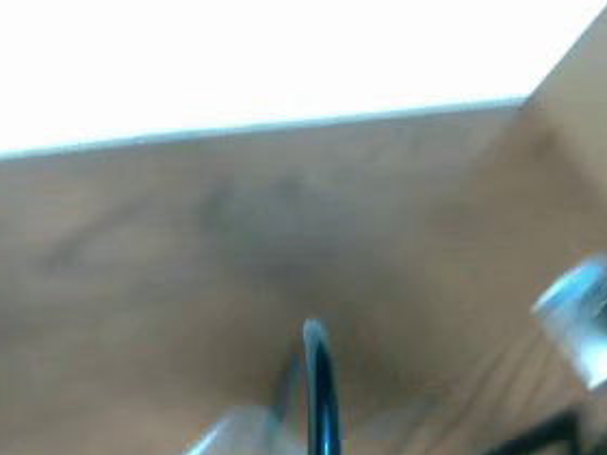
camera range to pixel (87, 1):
18.9 in
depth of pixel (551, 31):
34.0 in
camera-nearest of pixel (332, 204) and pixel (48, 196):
pixel (48, 196)
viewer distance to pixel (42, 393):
17.6 in
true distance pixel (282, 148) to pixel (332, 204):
3.0 in
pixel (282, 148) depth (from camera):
27.4 in
